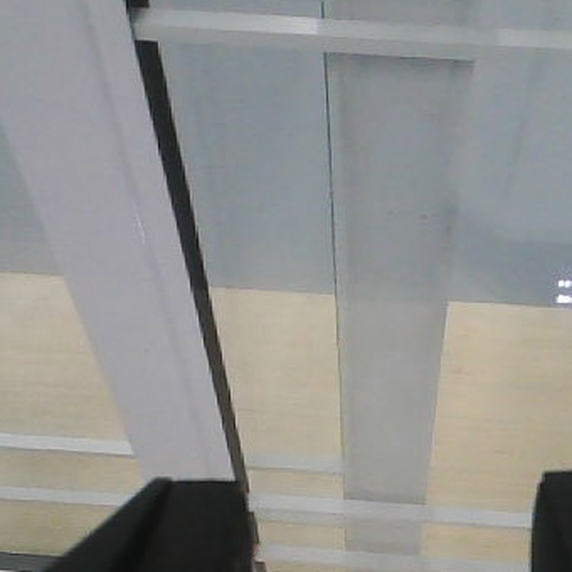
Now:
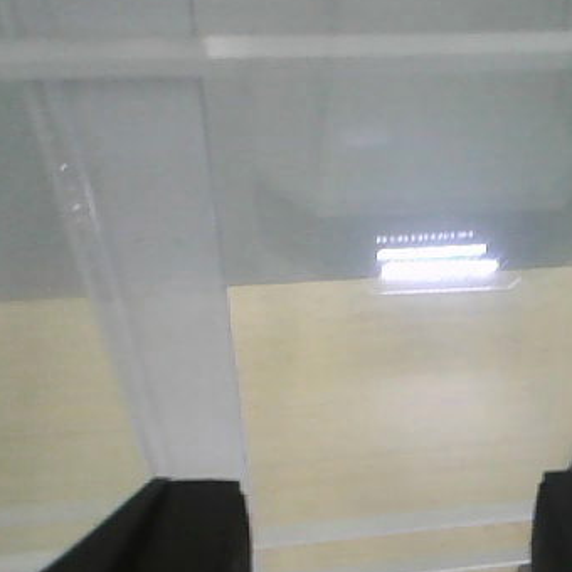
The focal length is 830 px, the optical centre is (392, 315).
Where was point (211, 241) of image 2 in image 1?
[451, 219]
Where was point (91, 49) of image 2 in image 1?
[392, 34]
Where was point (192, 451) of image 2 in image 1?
[390, 421]
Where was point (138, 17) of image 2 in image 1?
[437, 8]
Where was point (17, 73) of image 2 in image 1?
[328, 51]
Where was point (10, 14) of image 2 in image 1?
out of view
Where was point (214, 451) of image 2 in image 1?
[409, 424]
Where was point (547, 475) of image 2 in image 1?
on the gripper
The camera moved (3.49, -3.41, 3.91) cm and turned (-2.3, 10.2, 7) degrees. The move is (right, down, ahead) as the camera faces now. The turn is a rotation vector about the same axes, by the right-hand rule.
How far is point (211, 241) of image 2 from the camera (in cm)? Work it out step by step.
In image 1: (451, 219)
Lens distortion: small
Without the rotation = (451, 219) rotated by (2.3, -10.2, -7) degrees = (289, 187)
Parallax in x = 289 - 211 = 78 px
Pixels from centre = 289 - 392 = -103 px
Depth = (focal length × move right - pixels from centre × move ahead) / parallax = (830 × 3.49 - (-103) × 3.91) / 78 = (2896.7 - (-402.73)) / 78 = 3299.43 / 78 = 42.3 cm
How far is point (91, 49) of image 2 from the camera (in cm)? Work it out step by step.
In image 1: (392, 34)
Lens distortion: small
Without the rotation = (392, 34) rotated by (2.3, -10.2, -7) degrees = (204, 2)
Parallax in x = 204 - 91 = 113 px
Pixels from centre = 204 - 392 = -188 px
Depth = (focal length × move right - pixels from centre × move ahead) / parallax = (830 × 3.49 - (-188) × 3.91) / 113 = (2896.7 - (-735.08)) / 113 = 3631.78 / 113 = 32.1 cm
